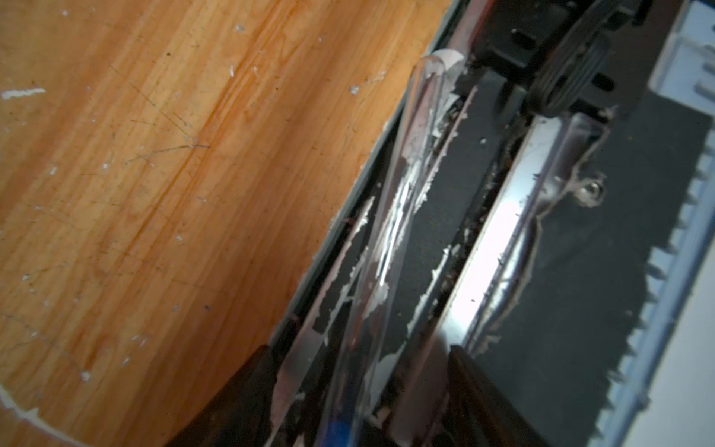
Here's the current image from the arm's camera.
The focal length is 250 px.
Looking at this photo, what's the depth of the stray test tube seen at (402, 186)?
about 10.6 centimeters
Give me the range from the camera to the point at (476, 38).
about 11.1 centimeters
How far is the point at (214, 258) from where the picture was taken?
about 10.2 centimeters
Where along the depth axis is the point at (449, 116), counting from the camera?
about 11.1 centimeters
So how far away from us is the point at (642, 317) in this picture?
about 9.9 centimeters
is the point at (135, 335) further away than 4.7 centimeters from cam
yep
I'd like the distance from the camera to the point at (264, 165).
about 10.6 centimeters
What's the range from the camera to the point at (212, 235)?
about 10.3 centimeters
